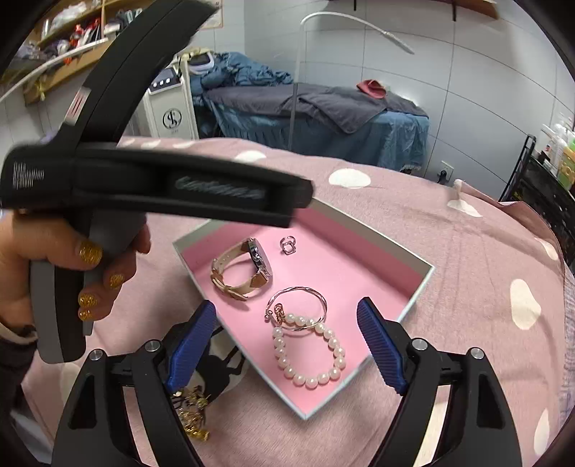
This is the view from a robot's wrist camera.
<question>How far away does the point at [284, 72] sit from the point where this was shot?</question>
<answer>138.1 centimeters.</answer>
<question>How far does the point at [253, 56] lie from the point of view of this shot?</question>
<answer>184.8 centimeters.</answer>
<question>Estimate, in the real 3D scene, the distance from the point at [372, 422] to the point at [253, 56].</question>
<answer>288.0 centimeters.</answer>
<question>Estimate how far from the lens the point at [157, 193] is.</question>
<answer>6.0 centimeters.</answer>
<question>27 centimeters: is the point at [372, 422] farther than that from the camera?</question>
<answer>No.</answer>
